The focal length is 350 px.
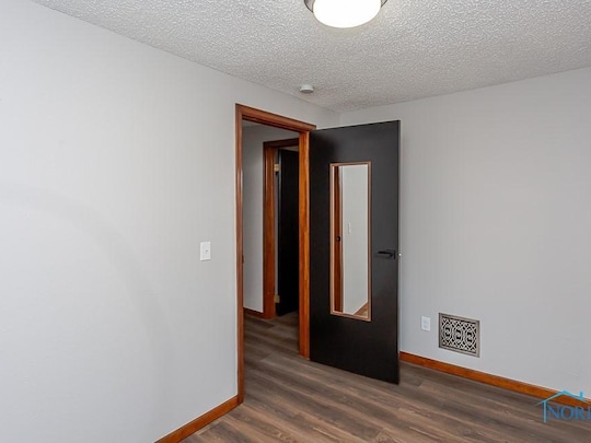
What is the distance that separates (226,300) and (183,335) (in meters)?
0.37

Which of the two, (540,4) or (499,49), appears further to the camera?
(499,49)

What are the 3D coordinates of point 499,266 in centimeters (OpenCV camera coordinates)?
(156, 34, 263)

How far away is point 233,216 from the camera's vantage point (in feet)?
8.13

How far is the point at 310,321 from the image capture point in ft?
10.4

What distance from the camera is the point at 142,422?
78.5 inches

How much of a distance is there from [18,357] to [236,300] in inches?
48.6

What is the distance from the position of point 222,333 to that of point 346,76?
1973 millimetres

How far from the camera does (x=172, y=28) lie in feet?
5.89

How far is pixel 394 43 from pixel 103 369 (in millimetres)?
2300

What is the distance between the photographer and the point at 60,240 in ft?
5.50

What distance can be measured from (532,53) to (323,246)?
197 centimetres

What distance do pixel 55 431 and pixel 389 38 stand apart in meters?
2.53

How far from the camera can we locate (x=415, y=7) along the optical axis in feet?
5.06

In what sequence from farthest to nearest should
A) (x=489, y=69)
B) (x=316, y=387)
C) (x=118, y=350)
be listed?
(x=316, y=387), (x=489, y=69), (x=118, y=350)

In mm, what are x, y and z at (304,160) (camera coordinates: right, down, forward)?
(87, -548, 3151)

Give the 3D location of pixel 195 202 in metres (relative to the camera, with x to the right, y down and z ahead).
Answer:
(-0.63, -0.12, 2.25)

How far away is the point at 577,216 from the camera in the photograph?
7.54ft

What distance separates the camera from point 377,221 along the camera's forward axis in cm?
280

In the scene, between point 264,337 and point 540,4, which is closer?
point 540,4

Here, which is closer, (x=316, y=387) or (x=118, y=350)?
(x=118, y=350)

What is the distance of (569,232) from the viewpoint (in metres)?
2.33

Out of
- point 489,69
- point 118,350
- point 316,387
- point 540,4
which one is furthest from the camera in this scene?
point 316,387
